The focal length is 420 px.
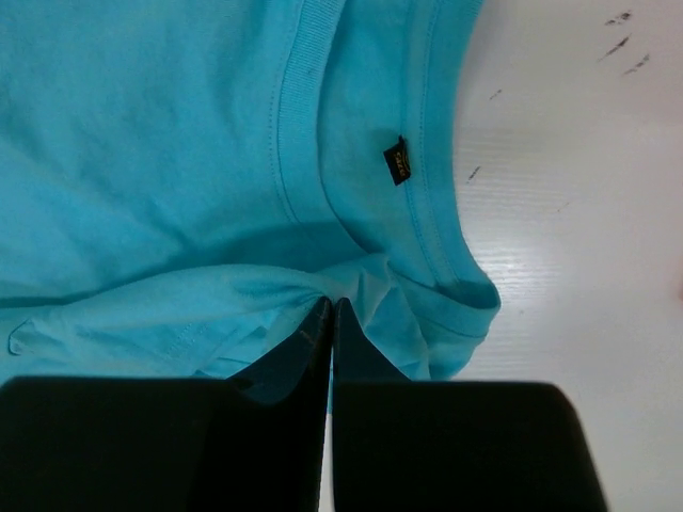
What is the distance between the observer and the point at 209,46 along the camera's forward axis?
0.517ft

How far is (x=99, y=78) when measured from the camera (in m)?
0.16

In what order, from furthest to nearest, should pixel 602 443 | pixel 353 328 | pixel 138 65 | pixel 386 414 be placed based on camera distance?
pixel 602 443
pixel 138 65
pixel 353 328
pixel 386 414

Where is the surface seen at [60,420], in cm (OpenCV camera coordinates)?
(-2.2, 1.3, 3.2)

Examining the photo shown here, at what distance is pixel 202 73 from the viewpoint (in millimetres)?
162

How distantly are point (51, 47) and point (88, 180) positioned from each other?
52mm

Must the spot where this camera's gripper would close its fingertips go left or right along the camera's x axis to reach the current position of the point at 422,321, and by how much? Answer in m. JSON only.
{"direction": "right", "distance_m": 0.043}

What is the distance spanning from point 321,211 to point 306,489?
13.4 centimetres

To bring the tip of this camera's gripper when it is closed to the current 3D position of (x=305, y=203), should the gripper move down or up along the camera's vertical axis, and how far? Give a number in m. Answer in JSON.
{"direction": "up", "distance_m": 0.042}

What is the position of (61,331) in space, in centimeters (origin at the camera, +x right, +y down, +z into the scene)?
(-14.2, 3.8, 20.3)

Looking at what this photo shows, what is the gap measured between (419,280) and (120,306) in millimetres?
146

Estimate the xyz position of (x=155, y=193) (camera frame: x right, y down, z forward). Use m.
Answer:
(-0.086, -0.026, 0.183)

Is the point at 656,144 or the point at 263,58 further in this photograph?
the point at 656,144

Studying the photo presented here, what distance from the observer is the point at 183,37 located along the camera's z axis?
0.16m

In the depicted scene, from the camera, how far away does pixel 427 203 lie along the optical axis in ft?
0.65

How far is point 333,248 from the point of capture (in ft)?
0.66

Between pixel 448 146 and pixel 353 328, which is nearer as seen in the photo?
pixel 353 328

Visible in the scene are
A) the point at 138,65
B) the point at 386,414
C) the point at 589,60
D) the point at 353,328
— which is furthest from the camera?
the point at 589,60

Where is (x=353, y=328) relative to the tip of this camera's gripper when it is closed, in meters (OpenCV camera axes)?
(0.007, 0.001, -0.036)

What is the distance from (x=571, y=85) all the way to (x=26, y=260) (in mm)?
266

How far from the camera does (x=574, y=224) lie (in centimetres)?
21.6

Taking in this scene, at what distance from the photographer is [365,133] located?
0.598 feet

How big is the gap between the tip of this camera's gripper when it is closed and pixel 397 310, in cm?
6.6

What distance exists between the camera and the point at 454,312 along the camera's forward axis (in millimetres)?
217

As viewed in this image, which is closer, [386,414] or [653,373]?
[386,414]

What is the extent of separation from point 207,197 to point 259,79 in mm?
56
